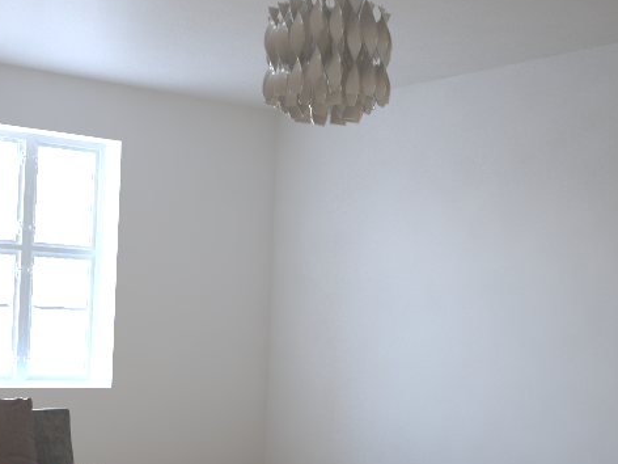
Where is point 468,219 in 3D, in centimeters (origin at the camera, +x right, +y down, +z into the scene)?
(98, -7, 737)

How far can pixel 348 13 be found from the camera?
3213 millimetres

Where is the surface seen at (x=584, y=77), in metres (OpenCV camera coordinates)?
(1.54, -0.86, 6.80)

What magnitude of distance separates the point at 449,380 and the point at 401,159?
4.99 feet

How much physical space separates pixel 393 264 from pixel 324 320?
31.0 inches

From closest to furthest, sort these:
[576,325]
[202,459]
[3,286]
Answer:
[576,325] < [3,286] < [202,459]

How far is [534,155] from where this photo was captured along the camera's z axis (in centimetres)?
702

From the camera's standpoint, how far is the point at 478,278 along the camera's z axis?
727 cm

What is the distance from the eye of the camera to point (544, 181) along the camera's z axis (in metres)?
6.95

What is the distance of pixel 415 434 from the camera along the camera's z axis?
297 inches

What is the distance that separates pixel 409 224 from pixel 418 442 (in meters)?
1.42

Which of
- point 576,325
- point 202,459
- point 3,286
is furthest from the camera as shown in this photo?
point 202,459

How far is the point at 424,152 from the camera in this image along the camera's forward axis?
25.3 feet

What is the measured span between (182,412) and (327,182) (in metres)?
1.95

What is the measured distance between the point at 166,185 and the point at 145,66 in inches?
42.9

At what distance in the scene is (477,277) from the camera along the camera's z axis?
23.9ft

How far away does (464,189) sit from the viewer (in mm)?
7418

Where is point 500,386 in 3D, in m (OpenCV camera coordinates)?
(1.14, 0.92, 7.06)

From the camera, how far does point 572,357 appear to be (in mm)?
6690

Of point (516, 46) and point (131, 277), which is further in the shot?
point (131, 277)

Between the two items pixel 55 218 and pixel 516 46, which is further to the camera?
pixel 55 218

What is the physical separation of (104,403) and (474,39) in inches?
135
